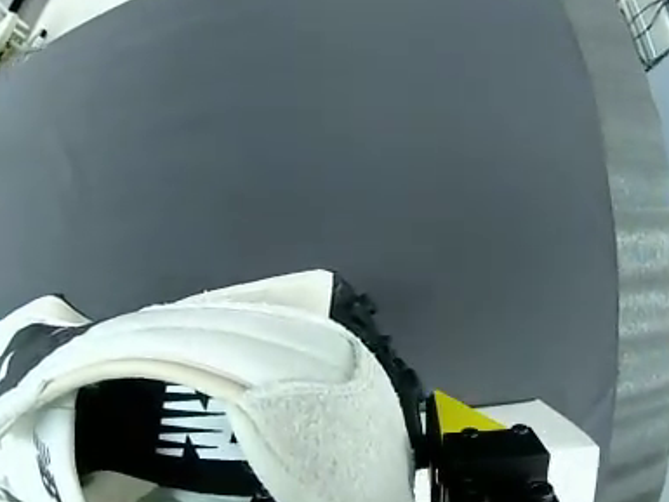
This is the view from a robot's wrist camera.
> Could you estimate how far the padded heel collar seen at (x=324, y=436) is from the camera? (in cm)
7.2
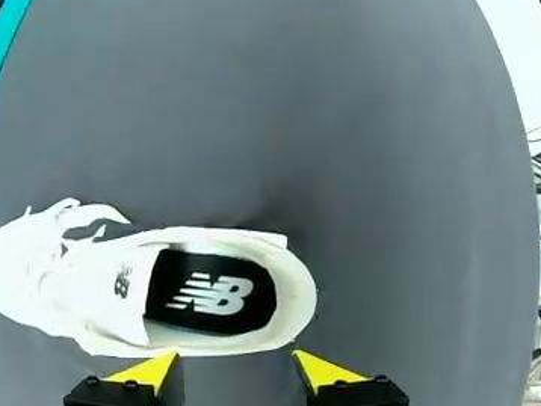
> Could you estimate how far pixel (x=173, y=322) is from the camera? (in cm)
20.9
